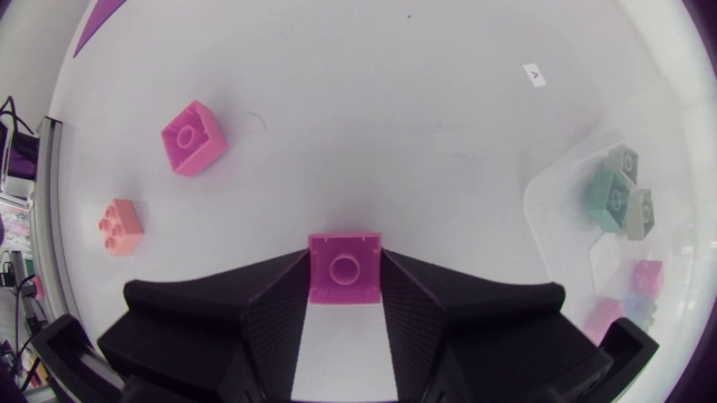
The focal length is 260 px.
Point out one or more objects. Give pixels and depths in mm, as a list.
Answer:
- small white tag (536, 76): 130 mm

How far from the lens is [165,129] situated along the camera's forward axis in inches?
4.72

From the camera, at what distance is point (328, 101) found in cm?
13.7

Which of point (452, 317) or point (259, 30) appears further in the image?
point (259, 30)

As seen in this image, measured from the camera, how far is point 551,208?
120mm

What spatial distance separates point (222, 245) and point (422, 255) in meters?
0.112

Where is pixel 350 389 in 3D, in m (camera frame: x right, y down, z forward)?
(0.001, 0.120, 0.118)

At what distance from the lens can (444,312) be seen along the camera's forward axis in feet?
0.136

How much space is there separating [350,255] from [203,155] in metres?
0.094

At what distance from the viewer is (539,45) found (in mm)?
132

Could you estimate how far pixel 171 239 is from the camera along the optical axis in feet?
0.445

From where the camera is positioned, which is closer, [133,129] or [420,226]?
[420,226]

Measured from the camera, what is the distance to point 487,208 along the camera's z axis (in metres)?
0.124

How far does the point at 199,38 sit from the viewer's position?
15.3 cm

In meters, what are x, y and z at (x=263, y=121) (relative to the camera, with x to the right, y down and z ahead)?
(-0.049, -0.039, 0.139)

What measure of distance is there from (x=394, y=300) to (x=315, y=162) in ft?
0.269

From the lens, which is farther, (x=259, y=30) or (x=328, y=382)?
(x=259, y=30)

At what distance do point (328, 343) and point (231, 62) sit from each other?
18.7 cm
